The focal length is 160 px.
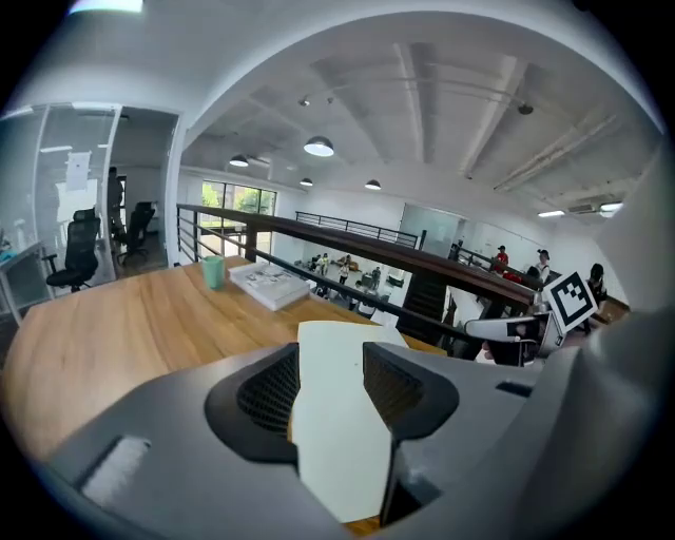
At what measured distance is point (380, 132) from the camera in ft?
11.032

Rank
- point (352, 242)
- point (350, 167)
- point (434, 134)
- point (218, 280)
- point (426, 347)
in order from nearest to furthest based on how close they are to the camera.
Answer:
1. point (426, 347)
2. point (218, 280)
3. point (352, 242)
4. point (434, 134)
5. point (350, 167)

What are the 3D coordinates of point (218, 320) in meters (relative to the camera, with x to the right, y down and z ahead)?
(-0.297, 0.138, 0.345)

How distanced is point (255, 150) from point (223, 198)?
2.016 m

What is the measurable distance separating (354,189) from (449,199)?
11.561ft

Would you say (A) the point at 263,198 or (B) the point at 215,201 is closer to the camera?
(B) the point at 215,201

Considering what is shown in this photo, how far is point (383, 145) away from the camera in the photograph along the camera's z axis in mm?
3939

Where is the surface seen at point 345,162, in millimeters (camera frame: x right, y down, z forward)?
(423, -4039, 5534)

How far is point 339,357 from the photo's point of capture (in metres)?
0.282

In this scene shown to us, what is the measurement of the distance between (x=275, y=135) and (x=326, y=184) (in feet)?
9.781

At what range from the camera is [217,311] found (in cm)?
37.1

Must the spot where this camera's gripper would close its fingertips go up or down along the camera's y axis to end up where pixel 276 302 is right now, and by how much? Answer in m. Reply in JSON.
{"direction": "down", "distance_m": 0.050}

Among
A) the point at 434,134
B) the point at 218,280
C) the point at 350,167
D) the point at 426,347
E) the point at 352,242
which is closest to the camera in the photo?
the point at 426,347

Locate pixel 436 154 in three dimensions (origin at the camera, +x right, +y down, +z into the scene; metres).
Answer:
(3.032, -3.353, 3.680)

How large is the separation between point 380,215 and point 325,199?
2.486 m

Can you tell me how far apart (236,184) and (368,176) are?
4.844 m

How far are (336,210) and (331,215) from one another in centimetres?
32.7

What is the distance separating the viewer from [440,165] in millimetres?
4170

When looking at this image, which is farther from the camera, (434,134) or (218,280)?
(434,134)

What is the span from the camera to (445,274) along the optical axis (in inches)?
17.88

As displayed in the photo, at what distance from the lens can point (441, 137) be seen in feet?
9.431

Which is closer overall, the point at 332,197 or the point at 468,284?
the point at 468,284

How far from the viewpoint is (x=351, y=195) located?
19.892ft

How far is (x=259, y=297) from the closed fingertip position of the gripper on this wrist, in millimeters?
419

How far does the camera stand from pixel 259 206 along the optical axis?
6126 mm

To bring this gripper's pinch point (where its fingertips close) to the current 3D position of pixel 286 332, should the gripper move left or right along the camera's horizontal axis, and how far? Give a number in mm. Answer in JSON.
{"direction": "left", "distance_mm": 128}

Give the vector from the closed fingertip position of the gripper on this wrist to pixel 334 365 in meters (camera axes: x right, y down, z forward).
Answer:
(-0.007, 0.127, 0.152)
